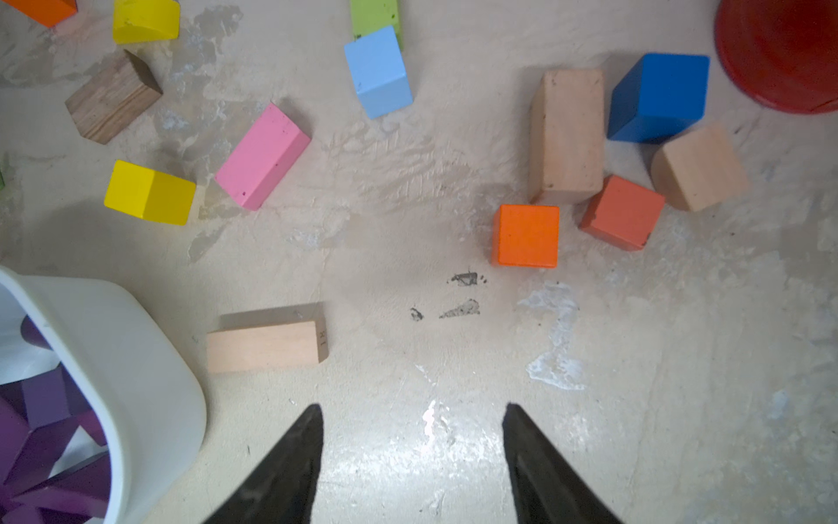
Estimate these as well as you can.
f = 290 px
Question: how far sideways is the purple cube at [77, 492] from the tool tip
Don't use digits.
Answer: Twenty-one centimetres left

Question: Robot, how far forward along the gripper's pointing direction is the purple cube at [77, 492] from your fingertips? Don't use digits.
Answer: Four centimetres

